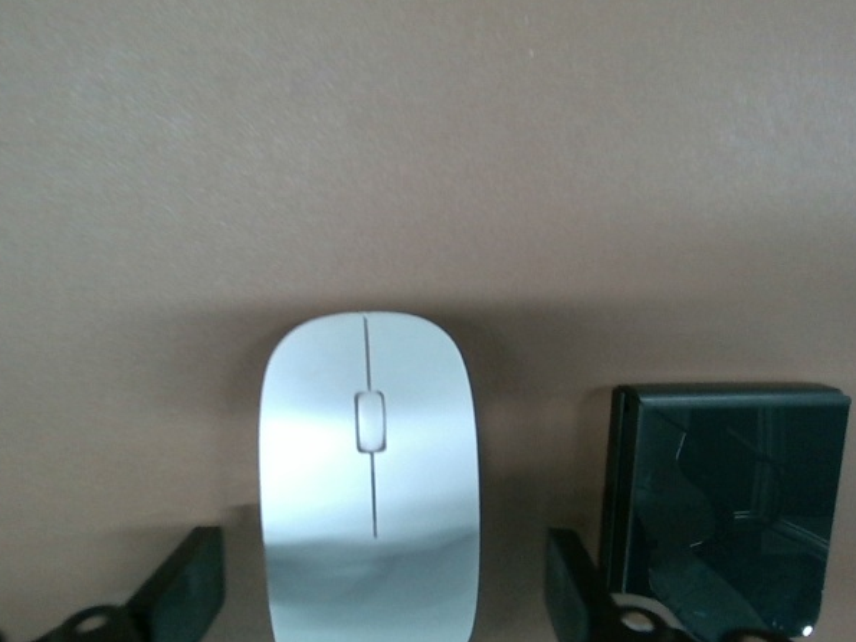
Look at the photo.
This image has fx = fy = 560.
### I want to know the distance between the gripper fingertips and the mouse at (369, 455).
4 centimeters.

